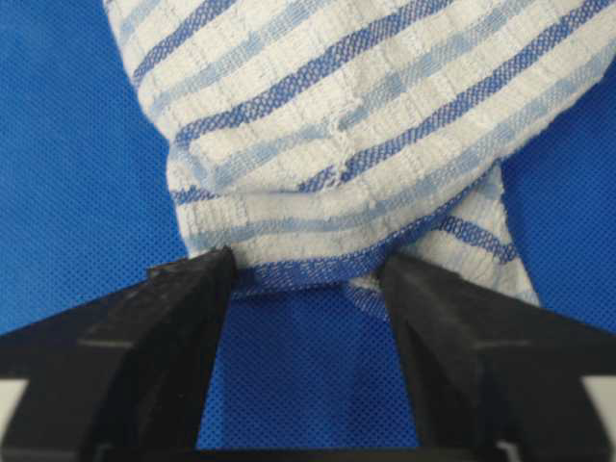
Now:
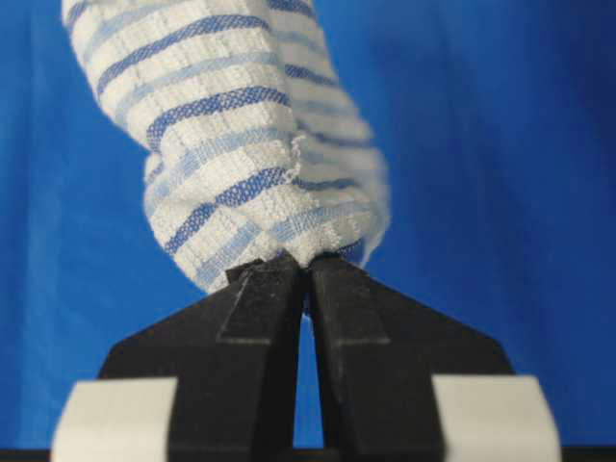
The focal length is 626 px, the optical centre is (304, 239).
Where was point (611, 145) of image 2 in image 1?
out of view
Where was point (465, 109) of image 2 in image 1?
out of view
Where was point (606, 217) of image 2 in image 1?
out of view
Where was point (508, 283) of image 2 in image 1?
out of view
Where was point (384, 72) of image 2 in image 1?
out of view
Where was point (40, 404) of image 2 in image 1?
out of view
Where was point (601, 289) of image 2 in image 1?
out of view
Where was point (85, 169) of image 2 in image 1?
out of view
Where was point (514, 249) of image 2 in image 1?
out of view
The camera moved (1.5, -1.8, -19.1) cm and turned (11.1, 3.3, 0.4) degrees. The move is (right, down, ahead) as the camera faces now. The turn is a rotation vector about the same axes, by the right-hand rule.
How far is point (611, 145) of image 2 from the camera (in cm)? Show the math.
In image 1: out of view, so can't triangulate
Estimated depth ≈ 42.6 cm
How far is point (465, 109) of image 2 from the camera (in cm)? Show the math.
In image 1: out of view, so can't triangulate
Estimated depth ≈ 42.6 cm
